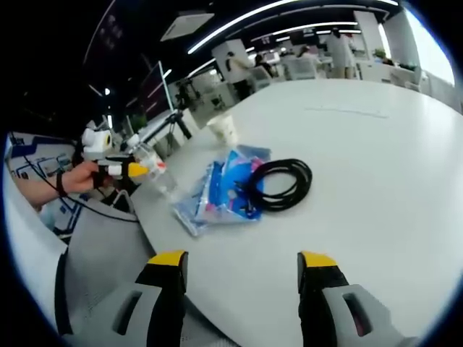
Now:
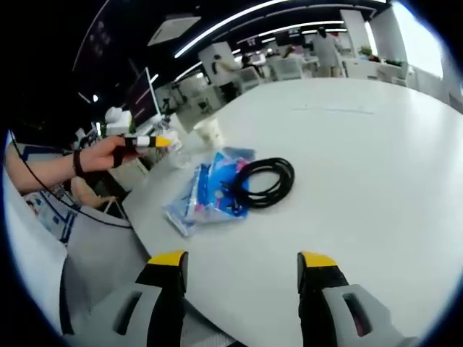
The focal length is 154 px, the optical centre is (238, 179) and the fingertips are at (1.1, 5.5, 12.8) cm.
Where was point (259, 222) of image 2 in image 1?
[273, 225]
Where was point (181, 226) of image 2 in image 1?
[190, 225]
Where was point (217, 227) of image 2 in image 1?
[229, 228]
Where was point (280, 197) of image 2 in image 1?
[296, 201]
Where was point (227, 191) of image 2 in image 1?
[241, 192]
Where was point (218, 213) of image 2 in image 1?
[230, 215]
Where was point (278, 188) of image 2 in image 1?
[295, 191]
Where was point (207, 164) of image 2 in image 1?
[220, 162]
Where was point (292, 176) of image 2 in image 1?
[309, 180]
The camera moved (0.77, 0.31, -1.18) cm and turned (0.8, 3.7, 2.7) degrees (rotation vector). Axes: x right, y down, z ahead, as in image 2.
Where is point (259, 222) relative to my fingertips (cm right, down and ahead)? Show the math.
Match in image 1: (273, 225)
Lens distortion: small
Without the rotation = (273, 225) rotated by (-0.8, -3.7, -2.7) degrees = (265, 225)
Parallax in x = 265 - 259 = 6 px, too small to triangulate
Depth ≈ 21.4 cm
Right of the camera ≈ 3.1 cm
Down from the camera ≈ 6.1 cm
Offset = (right, down, depth) - fingertips = (3.1, 6.1, 21.4) - (1.1, 5.5, 12.8) = (2.0, 0.6, 8.6) cm
Between the fingers? no
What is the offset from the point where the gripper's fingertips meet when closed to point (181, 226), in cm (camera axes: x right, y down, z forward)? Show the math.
Match in image 1: (190, 225)
Lens distortion: small
Without the rotation = (190, 225) rotated by (-0.8, -3.7, -2.7) degrees = (181, 231)
Parallax in y = 231 - 226 = 5 px, too small to triangulate
Depth ≈ 24.1 cm
Right of the camera ≈ -9.7 cm
Down from the camera ≈ 8.0 cm
Offset = (right, down, depth) - fingertips = (-9.7, 8.0, 24.1) - (1.1, 5.5, 12.8) = (-10.8, 2.5, 11.3) cm
Between the fingers? no
